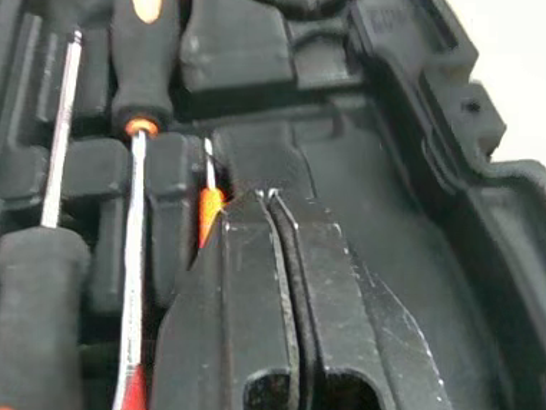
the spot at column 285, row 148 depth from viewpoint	14.5cm
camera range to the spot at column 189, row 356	6.1cm
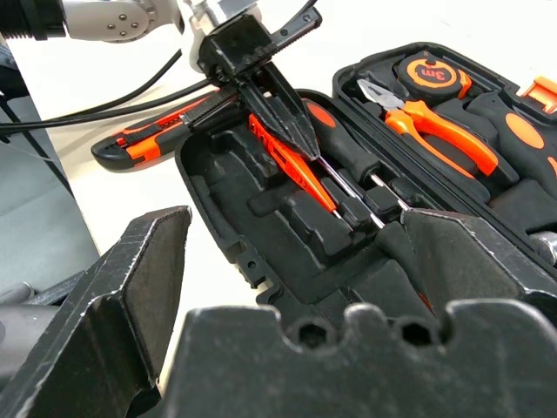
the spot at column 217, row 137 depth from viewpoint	25.0cm
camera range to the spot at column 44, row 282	102.7cm
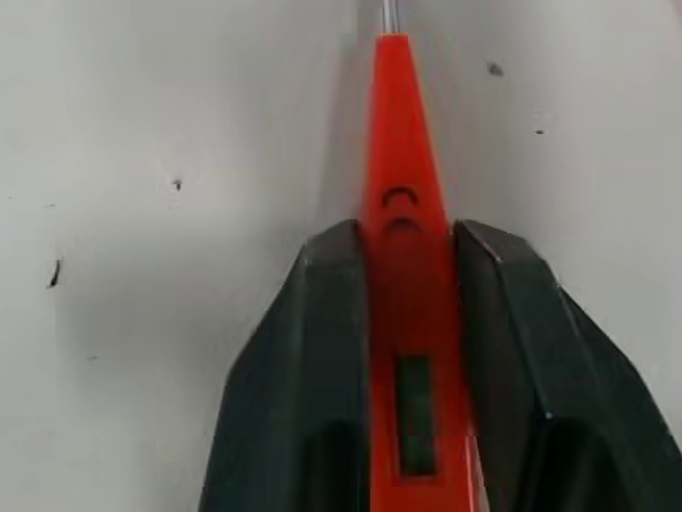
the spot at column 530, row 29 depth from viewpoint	10.8cm
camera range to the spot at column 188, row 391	9.9cm
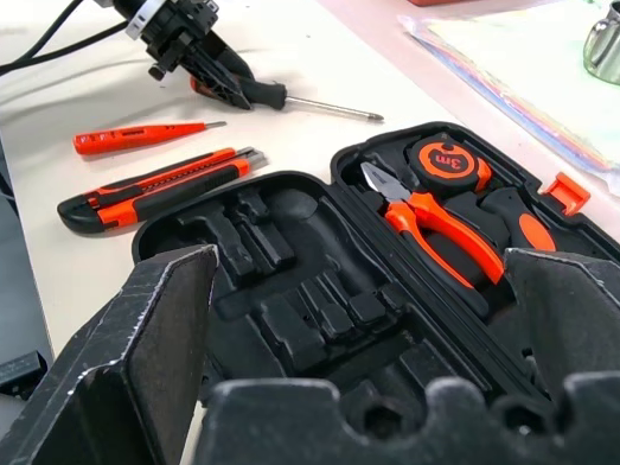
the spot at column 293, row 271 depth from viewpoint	28.6cm
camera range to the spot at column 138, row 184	32.9cm
